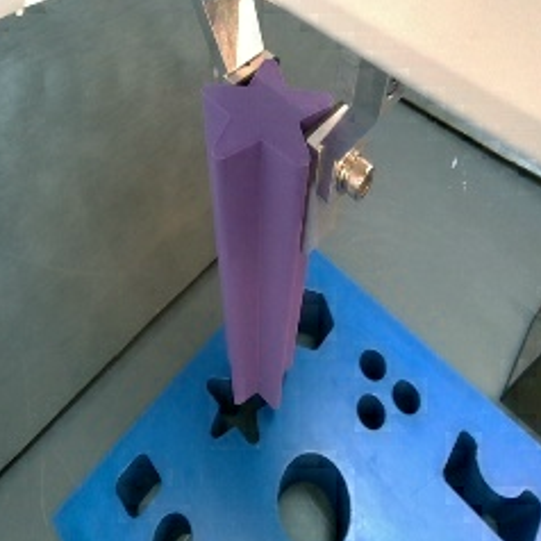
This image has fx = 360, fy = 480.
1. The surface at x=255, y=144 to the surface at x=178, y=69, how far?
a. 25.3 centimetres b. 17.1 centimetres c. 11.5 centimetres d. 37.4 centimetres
a
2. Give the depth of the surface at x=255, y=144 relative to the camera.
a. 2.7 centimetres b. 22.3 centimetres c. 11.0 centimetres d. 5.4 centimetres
c
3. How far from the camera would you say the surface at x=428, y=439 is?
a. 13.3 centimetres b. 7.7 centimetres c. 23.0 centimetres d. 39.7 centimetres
c
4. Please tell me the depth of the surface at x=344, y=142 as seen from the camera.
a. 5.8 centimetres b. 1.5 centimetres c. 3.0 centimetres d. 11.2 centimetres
d
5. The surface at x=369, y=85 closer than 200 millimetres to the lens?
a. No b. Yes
b
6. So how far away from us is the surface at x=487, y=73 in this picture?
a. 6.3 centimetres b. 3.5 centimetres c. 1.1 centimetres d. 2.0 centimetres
a
